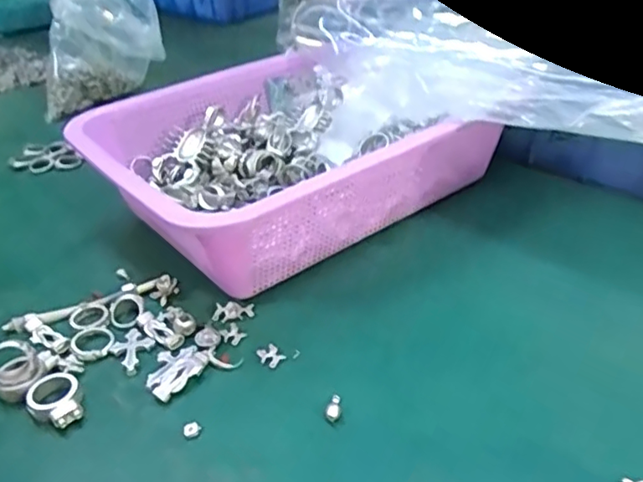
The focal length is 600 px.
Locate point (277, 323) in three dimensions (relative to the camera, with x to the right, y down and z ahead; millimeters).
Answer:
(-26, 50, 362)

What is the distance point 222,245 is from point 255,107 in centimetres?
22.4

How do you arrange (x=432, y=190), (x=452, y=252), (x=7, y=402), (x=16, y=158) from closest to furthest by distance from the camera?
(x=7, y=402) → (x=452, y=252) → (x=432, y=190) → (x=16, y=158)

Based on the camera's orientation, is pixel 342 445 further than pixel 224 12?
No

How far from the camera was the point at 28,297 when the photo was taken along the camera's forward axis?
42.4cm

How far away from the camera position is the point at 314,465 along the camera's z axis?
28.0cm

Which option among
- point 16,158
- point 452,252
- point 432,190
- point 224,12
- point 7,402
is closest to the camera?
point 7,402

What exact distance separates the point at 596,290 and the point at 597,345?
0.053 m

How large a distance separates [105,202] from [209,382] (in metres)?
0.244

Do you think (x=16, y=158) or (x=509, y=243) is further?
(x=16, y=158)

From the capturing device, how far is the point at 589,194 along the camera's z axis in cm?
47.0

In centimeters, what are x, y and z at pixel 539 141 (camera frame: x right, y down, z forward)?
(17.8, -8.2, 49.1)

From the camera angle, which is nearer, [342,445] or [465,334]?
[342,445]

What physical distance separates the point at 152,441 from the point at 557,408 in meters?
0.200

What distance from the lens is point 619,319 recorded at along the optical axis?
35.0 centimetres

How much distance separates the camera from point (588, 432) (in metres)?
0.286

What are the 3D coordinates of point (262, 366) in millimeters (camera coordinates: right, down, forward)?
(-33, 70, 333)

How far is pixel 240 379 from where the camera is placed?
0.326 meters

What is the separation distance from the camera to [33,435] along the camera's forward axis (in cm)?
30.4

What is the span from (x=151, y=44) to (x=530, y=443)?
2.027ft

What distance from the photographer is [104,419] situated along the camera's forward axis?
31.0 centimetres

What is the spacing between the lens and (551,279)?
0.386 meters

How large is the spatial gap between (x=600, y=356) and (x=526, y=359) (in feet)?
0.134
